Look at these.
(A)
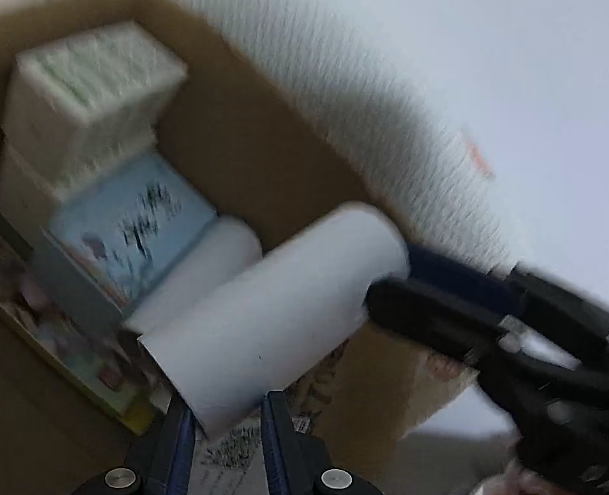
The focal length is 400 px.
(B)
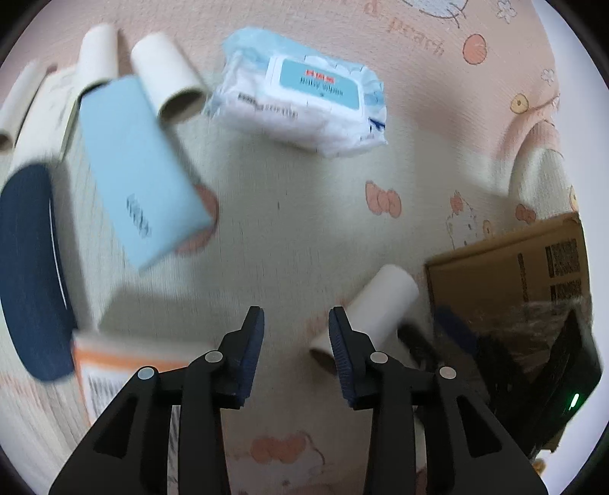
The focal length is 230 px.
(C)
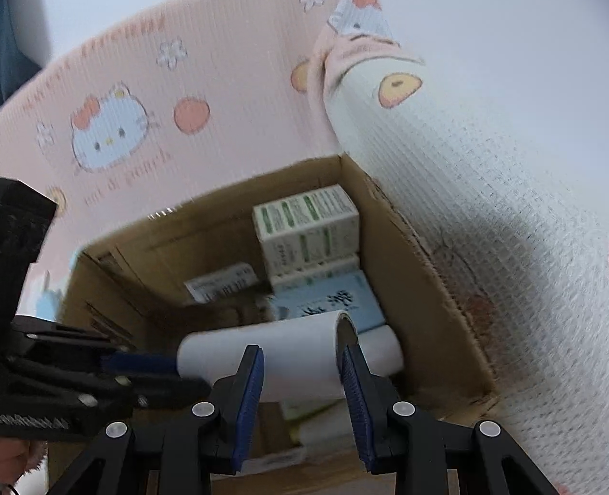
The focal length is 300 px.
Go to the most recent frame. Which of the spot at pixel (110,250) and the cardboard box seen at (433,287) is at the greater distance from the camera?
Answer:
spot at pixel (110,250)
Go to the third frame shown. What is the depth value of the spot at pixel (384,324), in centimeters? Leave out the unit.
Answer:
23.8
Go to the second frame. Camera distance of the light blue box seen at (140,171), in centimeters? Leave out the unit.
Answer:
11.1
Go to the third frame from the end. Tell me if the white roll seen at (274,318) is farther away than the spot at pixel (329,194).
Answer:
no
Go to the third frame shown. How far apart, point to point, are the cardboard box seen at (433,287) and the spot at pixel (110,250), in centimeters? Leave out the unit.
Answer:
28.8
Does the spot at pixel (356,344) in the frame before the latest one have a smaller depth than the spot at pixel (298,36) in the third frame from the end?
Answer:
yes
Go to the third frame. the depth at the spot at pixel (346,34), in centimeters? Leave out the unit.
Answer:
28.9
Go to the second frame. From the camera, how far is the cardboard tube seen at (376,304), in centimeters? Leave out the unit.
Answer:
17.8
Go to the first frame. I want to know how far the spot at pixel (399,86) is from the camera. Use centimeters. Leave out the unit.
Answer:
26.8
